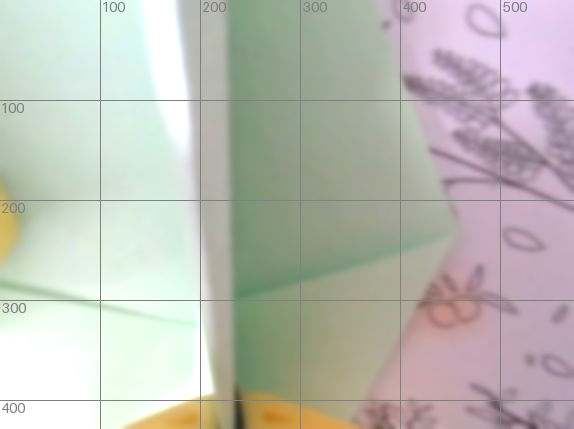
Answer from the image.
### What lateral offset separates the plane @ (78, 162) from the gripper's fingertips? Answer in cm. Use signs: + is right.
-3.6

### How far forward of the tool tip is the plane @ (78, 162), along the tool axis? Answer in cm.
3.9

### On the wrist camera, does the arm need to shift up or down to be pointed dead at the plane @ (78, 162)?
up

